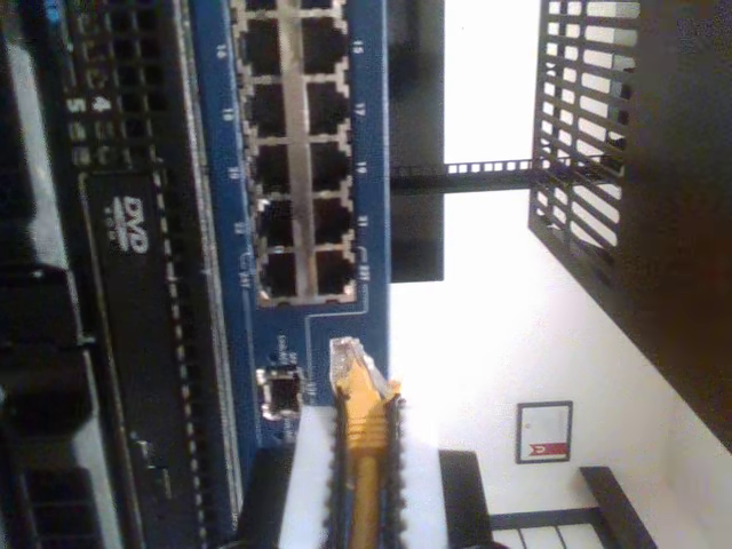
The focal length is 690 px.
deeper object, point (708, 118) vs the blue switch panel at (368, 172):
point (708, 118)
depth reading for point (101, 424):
7.0 inches
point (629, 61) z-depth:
15.7 inches
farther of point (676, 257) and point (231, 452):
point (676, 257)
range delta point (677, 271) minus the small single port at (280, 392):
6.0 inches
